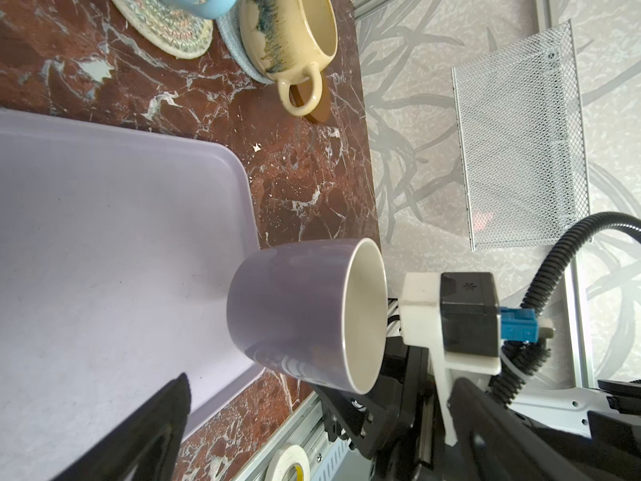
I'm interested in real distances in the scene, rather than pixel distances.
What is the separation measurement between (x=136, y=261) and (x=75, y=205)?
49mm

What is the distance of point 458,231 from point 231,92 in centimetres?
57.5

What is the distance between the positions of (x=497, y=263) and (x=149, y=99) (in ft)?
2.28

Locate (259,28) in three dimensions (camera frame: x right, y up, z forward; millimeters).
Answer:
(-61, 199, 271)

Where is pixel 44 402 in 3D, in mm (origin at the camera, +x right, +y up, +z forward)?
(-158, -87, 153)

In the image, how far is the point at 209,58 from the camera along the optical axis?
27.8 cm

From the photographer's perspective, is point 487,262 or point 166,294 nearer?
point 166,294

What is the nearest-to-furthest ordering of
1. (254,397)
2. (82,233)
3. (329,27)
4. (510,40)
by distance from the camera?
(82,233)
(254,397)
(329,27)
(510,40)

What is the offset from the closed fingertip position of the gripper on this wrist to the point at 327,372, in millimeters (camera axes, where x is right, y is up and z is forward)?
(5, -17, 53)

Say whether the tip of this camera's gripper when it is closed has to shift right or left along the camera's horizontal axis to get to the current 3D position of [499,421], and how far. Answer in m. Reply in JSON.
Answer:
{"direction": "right", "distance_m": 0.049}

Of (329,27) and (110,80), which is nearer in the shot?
(110,80)

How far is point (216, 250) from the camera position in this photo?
26.0 centimetres

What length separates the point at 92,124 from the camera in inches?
6.87

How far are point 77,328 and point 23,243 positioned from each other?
5.5 centimetres

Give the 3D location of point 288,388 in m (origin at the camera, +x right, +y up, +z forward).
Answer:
(-0.040, -0.171, 0.336)

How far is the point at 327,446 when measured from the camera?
39.0 cm

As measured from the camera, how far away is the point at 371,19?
70.9 centimetres

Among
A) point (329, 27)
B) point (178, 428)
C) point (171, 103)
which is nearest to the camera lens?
point (178, 428)

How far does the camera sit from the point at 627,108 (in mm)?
495

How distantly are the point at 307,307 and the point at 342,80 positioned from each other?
0.54 metres

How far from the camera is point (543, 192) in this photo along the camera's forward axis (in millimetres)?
550

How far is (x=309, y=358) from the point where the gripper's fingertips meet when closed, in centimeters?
5.6

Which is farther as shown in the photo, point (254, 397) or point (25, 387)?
point (254, 397)

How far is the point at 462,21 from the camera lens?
609 mm

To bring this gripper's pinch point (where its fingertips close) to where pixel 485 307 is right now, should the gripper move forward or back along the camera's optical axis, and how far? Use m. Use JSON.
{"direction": "forward", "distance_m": 0.031}

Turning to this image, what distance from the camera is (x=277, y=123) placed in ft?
1.19

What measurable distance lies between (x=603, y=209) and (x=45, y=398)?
2.647 feet
